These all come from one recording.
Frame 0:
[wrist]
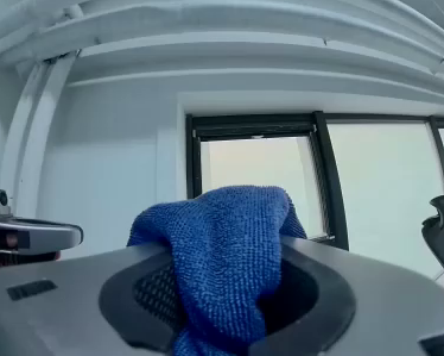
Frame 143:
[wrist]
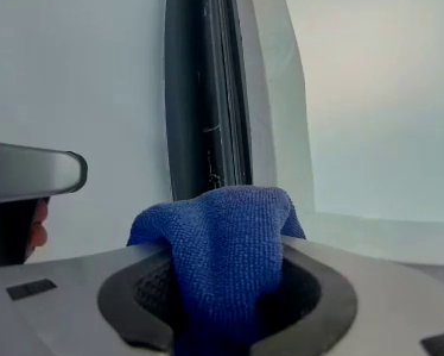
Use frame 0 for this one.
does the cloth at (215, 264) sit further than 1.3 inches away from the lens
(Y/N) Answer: Y.
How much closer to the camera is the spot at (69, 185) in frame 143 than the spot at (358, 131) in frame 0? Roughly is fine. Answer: 45 inches.
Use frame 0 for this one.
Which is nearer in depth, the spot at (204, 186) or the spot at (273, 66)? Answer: The spot at (273, 66).
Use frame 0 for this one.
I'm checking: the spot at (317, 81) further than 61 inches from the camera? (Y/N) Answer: N.
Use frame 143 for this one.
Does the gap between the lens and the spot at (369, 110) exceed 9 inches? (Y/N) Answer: N.
